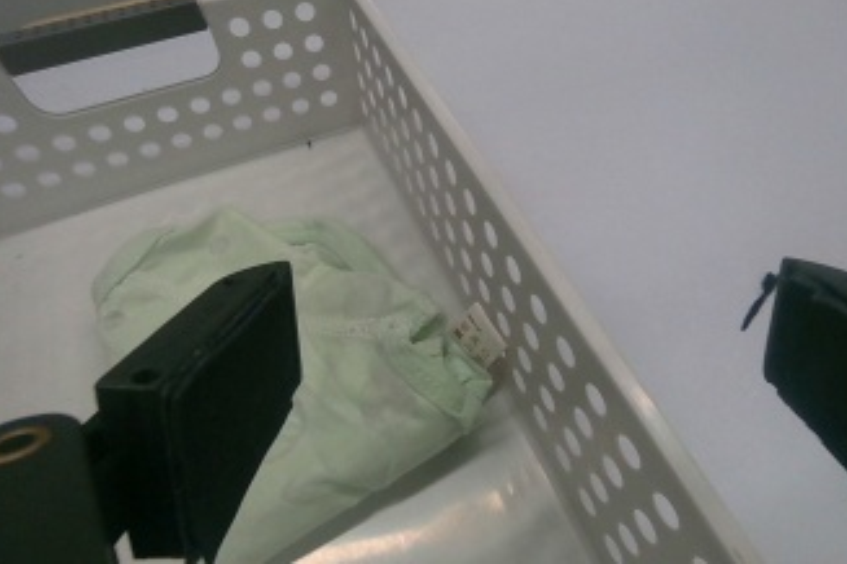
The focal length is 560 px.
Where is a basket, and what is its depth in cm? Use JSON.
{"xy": [237, 94], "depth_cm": 26.6}
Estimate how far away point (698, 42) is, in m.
0.35
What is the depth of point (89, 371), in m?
0.22
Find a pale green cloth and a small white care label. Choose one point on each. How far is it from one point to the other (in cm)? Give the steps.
Pale green cloth: pixel (392, 389), depth ≈ 18.6 cm
Small white care label: pixel (477, 335), depth ≈ 20.5 cm
Gap across the image ≈ 3.2 cm
Depth gap = 20.5 - 18.6 = 1.9 cm
Distance = sqrt(gap across the image^2 + depth gap^2) = sqrt(3.2^2 + 1.9^2) = 3.7 cm
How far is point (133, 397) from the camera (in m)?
0.06
